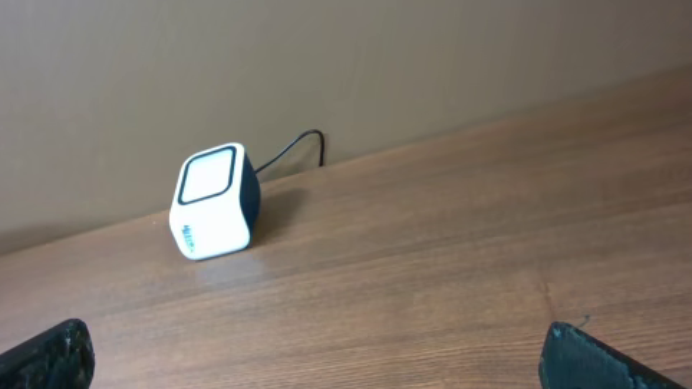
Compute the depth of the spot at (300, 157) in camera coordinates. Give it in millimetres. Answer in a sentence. The estimated depth of the spot at (300, 157) from the camera is 655 millimetres.
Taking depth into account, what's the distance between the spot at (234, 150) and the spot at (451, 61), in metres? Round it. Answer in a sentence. The distance from the spot at (234, 150) to the spot at (451, 61) is 0.29 metres.
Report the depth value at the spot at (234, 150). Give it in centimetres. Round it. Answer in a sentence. The estimated depth of the spot at (234, 150) from the camera is 56 centimetres.
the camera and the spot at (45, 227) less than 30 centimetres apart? No.
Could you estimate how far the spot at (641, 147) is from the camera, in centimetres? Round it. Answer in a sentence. The spot at (641, 147) appears at a camera distance of 45 centimetres.
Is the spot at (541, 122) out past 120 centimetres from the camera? No.
